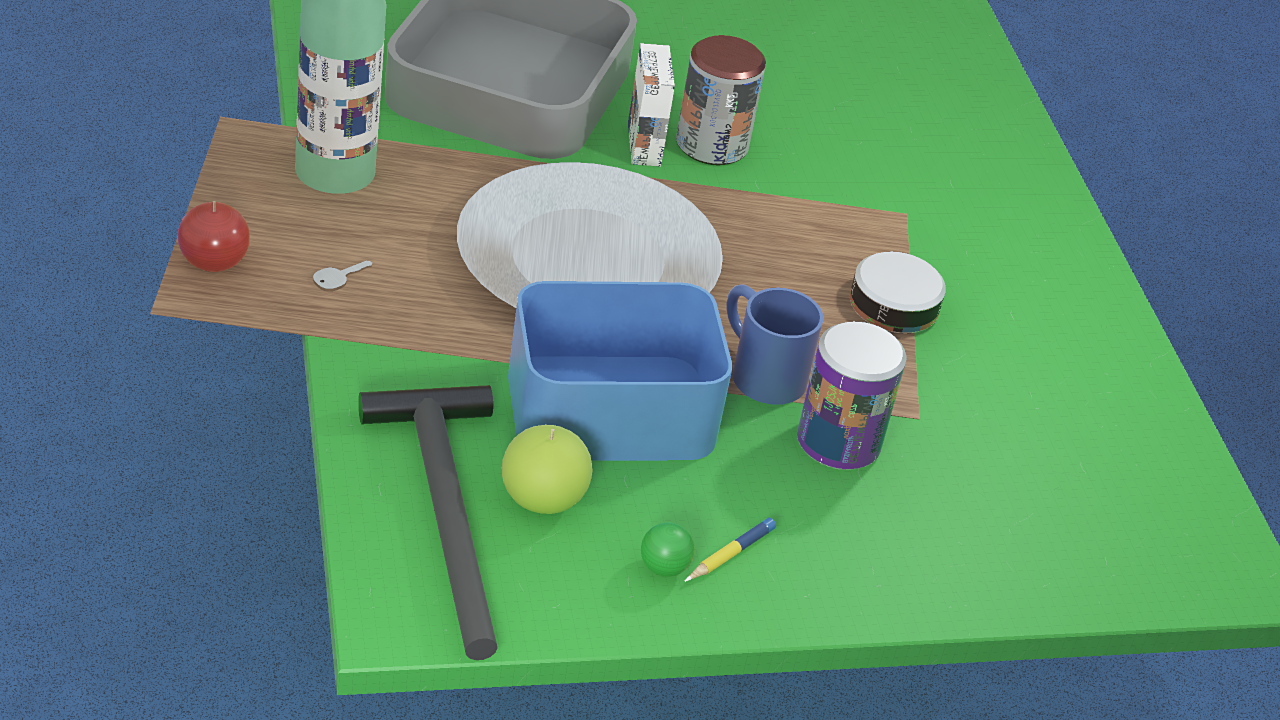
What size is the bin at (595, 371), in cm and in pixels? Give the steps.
True size ~ 18.6 cm
Opposite edges: (509, 371), (731, 371)
Size in pixels = 731 - 509 = 222 px
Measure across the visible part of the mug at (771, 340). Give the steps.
True size ~ 10.2 cm
Opposite edges: (766, 403), (776, 288)
Size in pixels = sqrt((776 - 766)**2 + (403 - 288)**2) = 115 px
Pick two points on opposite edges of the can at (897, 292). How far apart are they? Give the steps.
True size ~ 8.4 cm
Opposite edges: (853, 279), (941, 305)
Size in pixels = sqrt((941 - 853)**2 + (305 - 279)**2) = 92 px
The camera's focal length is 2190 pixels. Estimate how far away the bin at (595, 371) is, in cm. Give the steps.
Depth = focal length * true size / size in pixels = 2190 * 18.6 / 222 = 183.5 cm
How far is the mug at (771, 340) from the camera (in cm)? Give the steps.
Depth = focal length * true size / size in pixels = 2190 * 10.2 / 115 = 194.2 cm
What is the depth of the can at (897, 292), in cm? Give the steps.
Depth = focal length * true size / size in pixels = 2190 * 8.4 / 92 = 200.0 cm
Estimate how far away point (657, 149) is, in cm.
214.7
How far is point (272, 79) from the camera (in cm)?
323.2
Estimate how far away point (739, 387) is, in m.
1.924
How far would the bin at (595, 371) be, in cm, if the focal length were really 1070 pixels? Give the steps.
Depth = focal length * true size / size in pixels = 1070 * 18.6 / 222 = 89.6 cm
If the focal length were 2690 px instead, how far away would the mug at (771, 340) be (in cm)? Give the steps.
Depth = focal length * true size / size in pixels = 2690 * 10.2 / 115 = 238.6 cm
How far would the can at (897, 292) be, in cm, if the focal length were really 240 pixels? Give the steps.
Depth = focal length * true size / size in pixels = 240 * 8.4 / 92 = 21.9 cm
